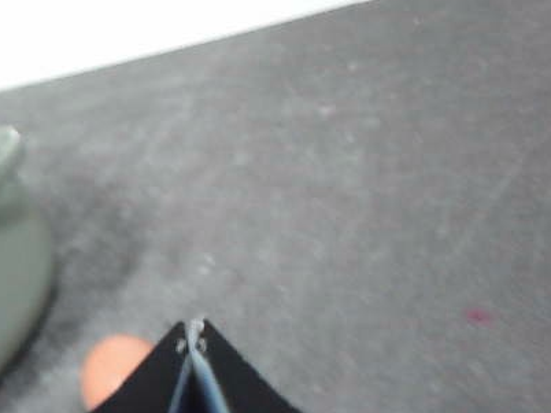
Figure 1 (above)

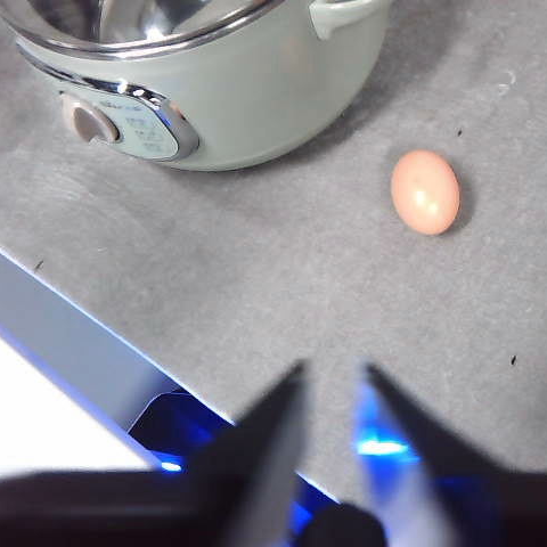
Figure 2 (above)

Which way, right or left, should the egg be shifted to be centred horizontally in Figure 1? Right
